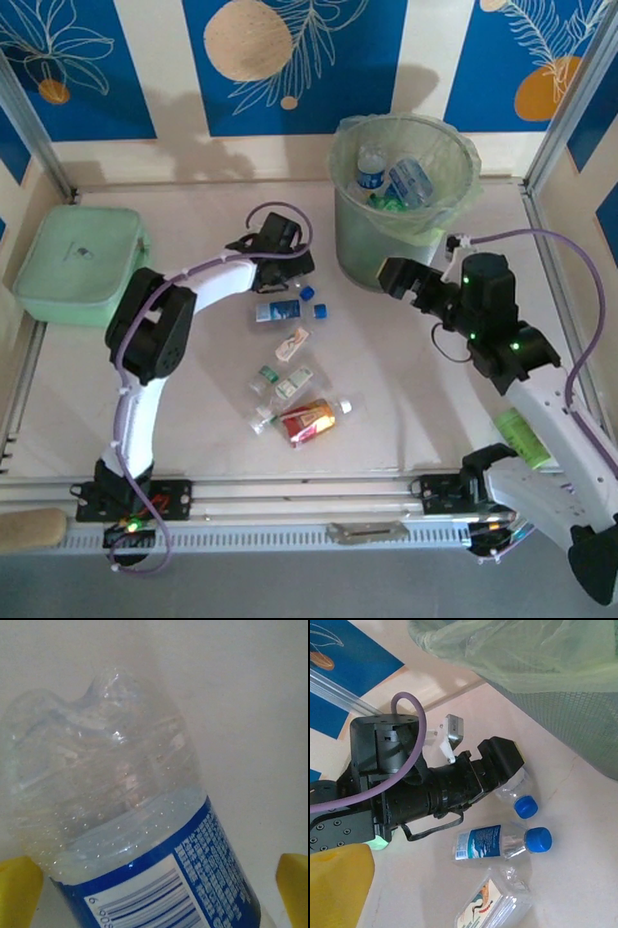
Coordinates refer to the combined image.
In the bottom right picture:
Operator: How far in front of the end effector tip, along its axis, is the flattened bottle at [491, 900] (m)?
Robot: 0.139 m
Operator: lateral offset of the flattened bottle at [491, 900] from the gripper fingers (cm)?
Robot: Left by 1.7 cm
